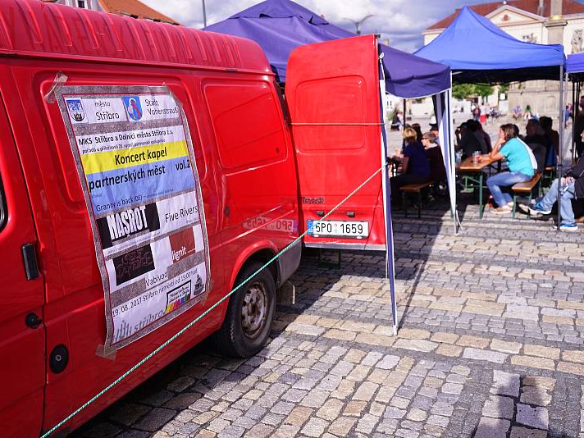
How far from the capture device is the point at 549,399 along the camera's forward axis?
155 inches

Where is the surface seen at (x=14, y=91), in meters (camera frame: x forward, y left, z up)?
(2.65, 1.31, 0.60)

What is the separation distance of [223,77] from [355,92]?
1785 mm

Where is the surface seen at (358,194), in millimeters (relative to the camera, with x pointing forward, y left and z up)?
(5828, -700, 256)

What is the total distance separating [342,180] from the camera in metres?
5.87

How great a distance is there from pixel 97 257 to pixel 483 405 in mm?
2801

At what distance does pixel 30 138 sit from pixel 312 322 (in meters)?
3.49

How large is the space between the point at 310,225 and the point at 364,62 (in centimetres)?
179

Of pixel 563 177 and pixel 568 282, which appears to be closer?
pixel 568 282

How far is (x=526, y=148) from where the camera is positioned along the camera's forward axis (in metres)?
9.88

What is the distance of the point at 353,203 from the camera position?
5.86 metres

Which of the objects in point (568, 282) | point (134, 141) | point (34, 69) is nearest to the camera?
point (34, 69)

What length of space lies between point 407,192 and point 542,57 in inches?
130

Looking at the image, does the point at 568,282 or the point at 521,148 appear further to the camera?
the point at 521,148

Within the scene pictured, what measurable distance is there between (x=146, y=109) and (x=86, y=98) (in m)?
0.46

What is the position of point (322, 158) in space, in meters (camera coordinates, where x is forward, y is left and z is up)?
(5.92, -0.33, 0.65)

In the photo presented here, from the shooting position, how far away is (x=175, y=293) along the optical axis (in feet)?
11.9

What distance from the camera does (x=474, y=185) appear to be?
11794mm

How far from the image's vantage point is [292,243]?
17.6 ft

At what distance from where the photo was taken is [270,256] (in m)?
5.01

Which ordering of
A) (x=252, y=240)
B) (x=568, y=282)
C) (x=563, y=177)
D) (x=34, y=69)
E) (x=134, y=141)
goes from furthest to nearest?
(x=563, y=177), (x=568, y=282), (x=252, y=240), (x=134, y=141), (x=34, y=69)

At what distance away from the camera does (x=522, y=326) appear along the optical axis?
520 centimetres
